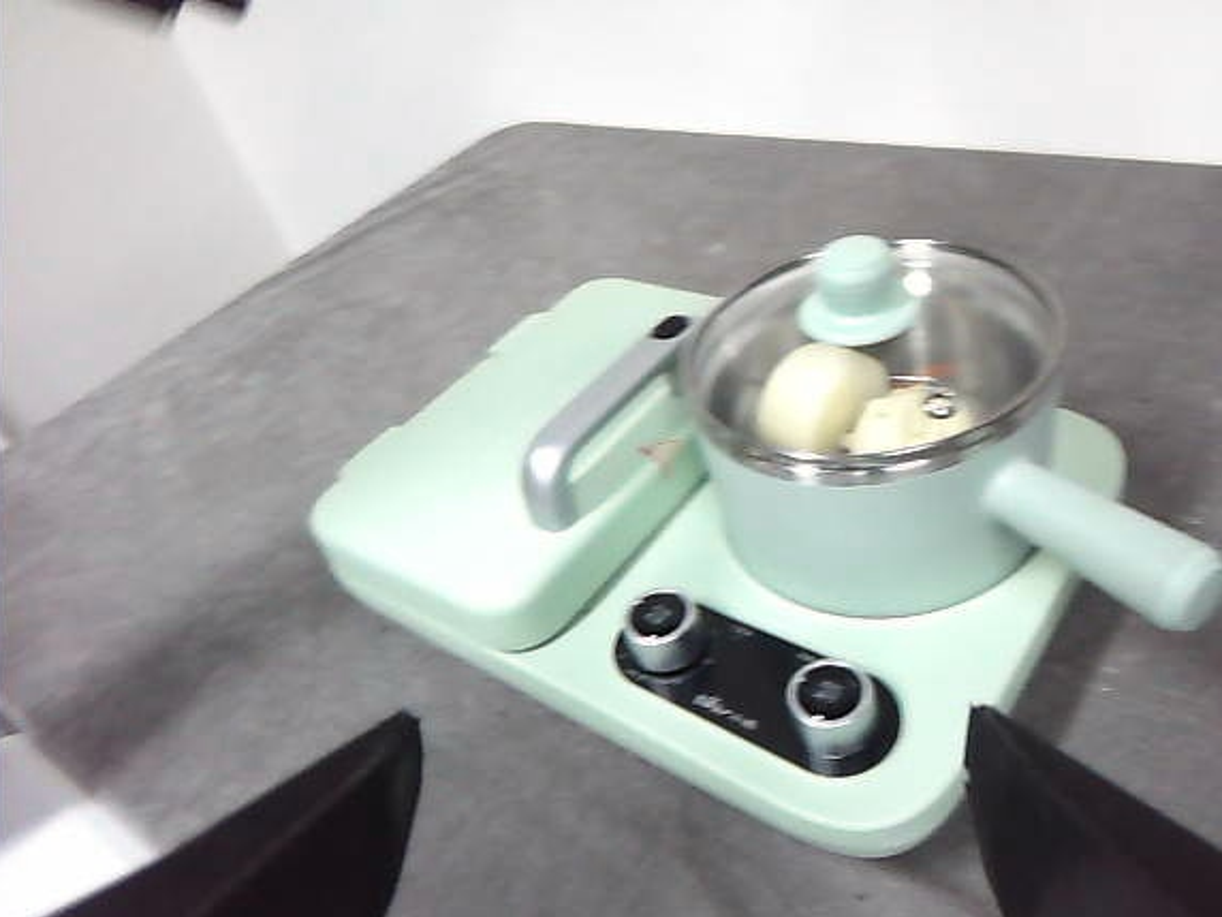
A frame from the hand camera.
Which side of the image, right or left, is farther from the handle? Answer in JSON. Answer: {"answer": "left"}
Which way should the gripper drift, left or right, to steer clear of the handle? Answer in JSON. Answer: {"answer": "left"}
